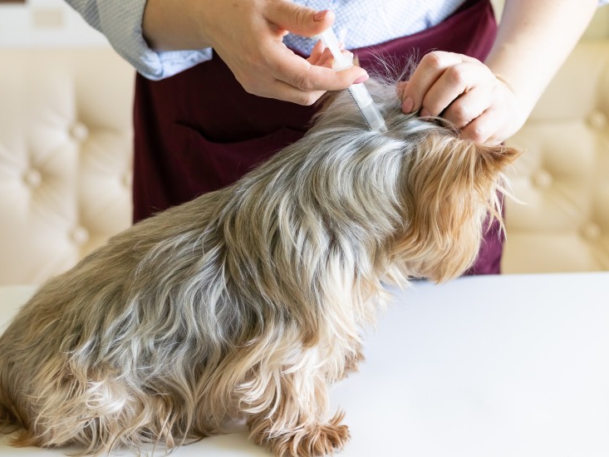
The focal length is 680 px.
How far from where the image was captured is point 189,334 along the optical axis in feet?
2.31

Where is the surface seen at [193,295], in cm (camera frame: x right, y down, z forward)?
(-11, 7, 70)

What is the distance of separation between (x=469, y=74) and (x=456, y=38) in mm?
322

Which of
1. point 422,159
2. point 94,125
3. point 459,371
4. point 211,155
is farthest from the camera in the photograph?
point 94,125

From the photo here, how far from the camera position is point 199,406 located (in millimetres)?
746

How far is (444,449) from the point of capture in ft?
2.35

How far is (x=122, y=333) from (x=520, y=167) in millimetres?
1503

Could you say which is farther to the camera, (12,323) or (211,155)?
(211,155)

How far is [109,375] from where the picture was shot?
696 mm

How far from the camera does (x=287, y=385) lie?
0.74 metres

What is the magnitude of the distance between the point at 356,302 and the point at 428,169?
0.17 meters

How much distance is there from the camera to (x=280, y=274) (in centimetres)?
70

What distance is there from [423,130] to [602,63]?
52.4 inches

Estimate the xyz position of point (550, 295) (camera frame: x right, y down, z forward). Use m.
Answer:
(0.38, 0.10, 1.05)

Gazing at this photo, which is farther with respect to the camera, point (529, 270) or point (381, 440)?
point (529, 270)

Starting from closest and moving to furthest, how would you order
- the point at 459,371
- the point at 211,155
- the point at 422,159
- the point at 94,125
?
the point at 422,159 → the point at 459,371 → the point at 211,155 → the point at 94,125

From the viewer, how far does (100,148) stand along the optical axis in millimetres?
1939

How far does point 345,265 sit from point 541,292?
18.7 inches

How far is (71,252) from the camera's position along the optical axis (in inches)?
79.2

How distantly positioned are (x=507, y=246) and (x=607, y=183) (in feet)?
1.07

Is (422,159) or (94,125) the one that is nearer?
(422,159)

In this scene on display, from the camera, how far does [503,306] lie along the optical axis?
102cm

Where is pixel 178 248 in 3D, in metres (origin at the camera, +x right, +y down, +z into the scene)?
(-0.13, 0.02, 0.73)
